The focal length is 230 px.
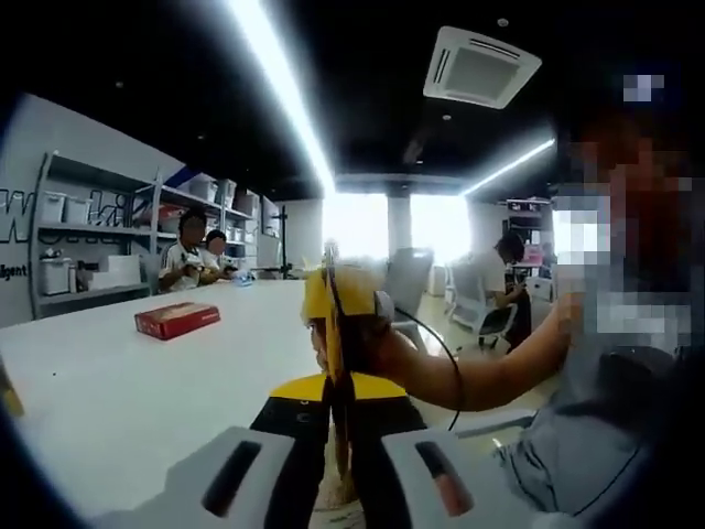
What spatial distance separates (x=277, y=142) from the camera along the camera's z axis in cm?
326.6

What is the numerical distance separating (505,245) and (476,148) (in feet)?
8.273

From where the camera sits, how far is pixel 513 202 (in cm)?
218.3

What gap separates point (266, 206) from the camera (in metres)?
2.150

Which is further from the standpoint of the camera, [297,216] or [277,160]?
[297,216]

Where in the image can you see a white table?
(132, 386)

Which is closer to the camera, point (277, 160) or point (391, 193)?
point (277, 160)

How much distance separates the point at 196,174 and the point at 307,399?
13.757 ft

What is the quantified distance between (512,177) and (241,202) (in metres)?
5.795

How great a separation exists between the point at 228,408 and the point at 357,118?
3374 millimetres

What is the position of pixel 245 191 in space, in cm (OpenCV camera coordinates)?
(-214.9, -160.5, 443.7)

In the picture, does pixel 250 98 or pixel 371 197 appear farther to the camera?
pixel 371 197

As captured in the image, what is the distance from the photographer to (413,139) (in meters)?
3.218

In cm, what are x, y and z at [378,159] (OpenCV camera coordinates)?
(59.7, -204.1, 407.3)

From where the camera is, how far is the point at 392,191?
5166 millimetres

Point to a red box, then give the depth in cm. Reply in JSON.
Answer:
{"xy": [176, 320], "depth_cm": 48.3}

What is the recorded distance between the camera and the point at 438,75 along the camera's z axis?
4.701 feet

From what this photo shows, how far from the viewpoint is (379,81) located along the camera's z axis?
192.6 cm

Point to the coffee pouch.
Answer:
(334,364)

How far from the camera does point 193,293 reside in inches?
46.79
